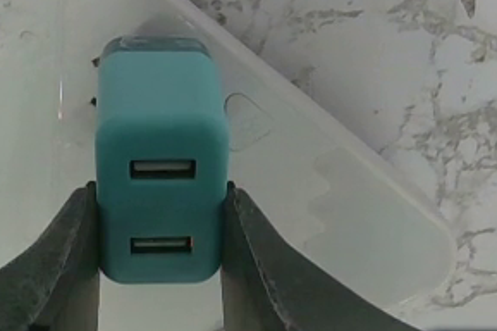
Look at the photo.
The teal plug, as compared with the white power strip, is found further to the left in the image.
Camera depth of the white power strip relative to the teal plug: farther.
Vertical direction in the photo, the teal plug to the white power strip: down.
